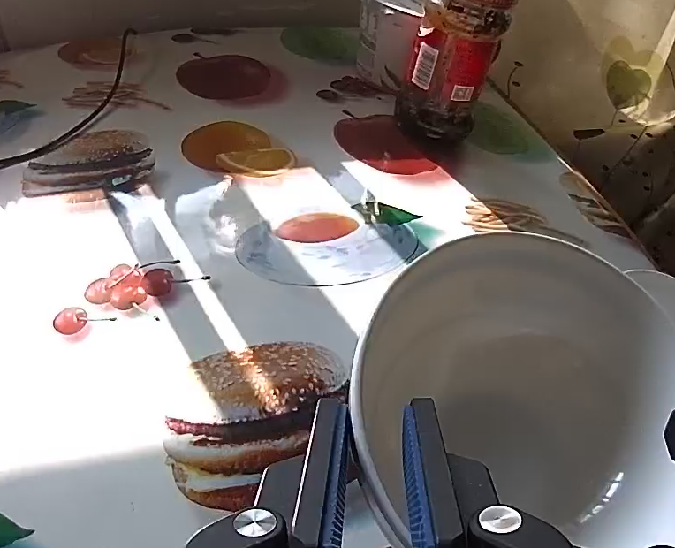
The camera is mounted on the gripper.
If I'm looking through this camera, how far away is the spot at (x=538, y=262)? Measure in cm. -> 15.6cm
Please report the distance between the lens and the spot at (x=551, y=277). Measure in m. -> 0.157m
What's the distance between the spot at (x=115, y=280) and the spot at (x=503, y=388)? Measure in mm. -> 211mm
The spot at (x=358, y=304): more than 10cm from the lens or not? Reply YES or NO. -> YES
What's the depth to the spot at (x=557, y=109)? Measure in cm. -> 53.6cm
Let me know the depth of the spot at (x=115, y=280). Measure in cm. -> 27.7cm
